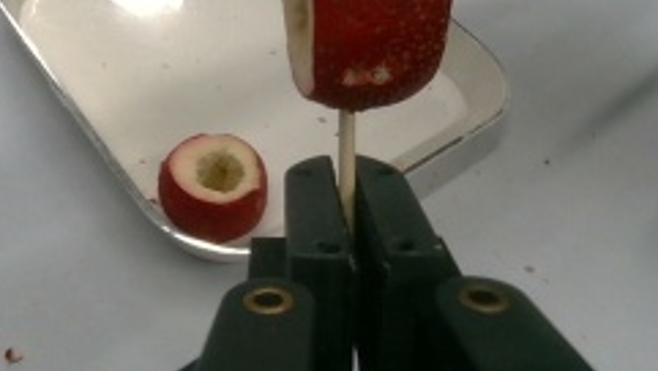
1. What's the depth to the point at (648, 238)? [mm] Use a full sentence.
The point at (648, 238) has a depth from the camera of 225 millimetres.
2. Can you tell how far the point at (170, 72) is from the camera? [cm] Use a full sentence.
Measured from the camera, the point at (170, 72) is 20.3 centimetres away.
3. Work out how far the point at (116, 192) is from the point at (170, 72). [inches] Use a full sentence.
The straight-line distance between the point at (116, 192) and the point at (170, 72) is 2.1 inches.
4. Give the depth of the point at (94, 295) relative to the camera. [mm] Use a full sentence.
The point at (94, 295) lies at roughly 152 millimetres from the camera.
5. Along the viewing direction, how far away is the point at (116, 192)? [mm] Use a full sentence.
Relative to the camera, the point at (116, 192) sits at a depth of 172 millimetres.
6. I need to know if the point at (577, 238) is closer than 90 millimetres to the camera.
no
